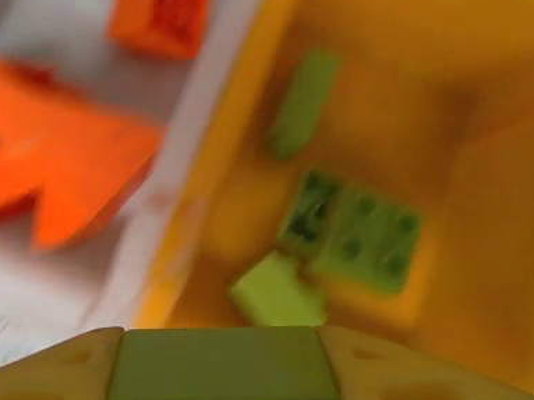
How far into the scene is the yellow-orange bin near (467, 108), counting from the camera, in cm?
About 25.4 cm from the camera.
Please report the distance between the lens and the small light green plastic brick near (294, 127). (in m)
Close to 0.212 m.
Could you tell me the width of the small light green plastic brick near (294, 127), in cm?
Something like 1.6 cm.
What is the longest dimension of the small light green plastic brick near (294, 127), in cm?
Best guess, 4.7 cm.
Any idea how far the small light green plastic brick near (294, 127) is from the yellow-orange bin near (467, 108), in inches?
It comes to 3.8 in.
